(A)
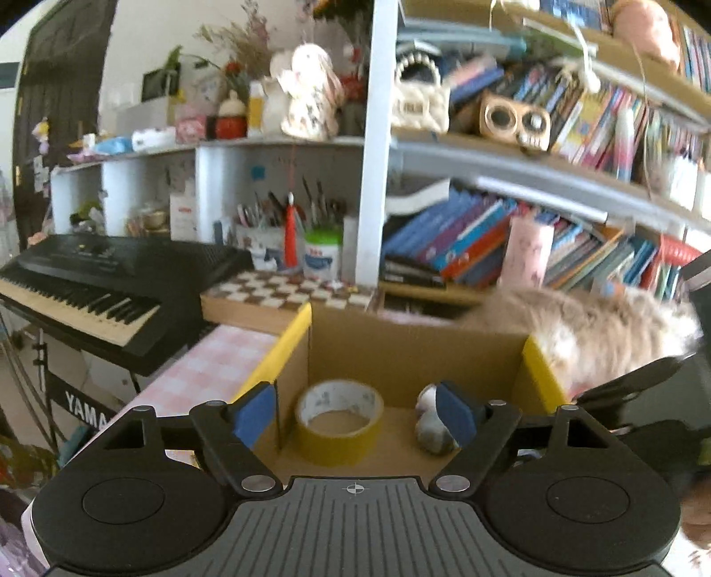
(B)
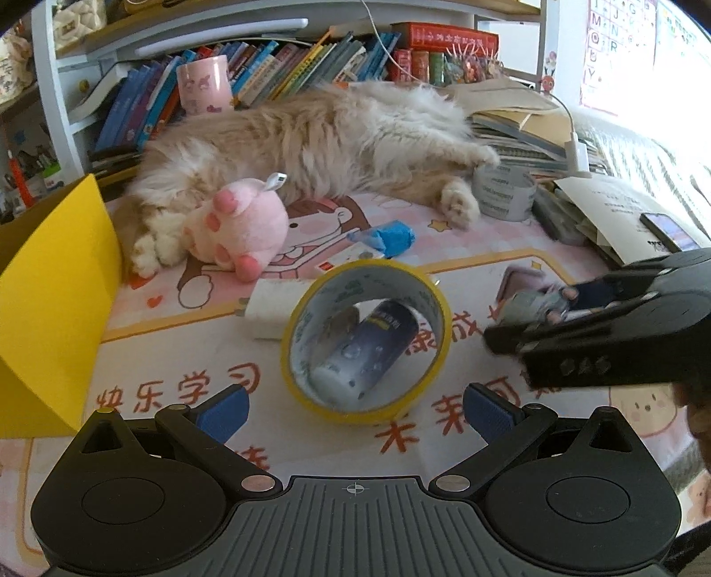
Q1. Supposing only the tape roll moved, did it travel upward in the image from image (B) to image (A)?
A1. no

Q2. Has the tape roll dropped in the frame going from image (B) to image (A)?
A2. yes

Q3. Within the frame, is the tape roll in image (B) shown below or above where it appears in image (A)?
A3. above

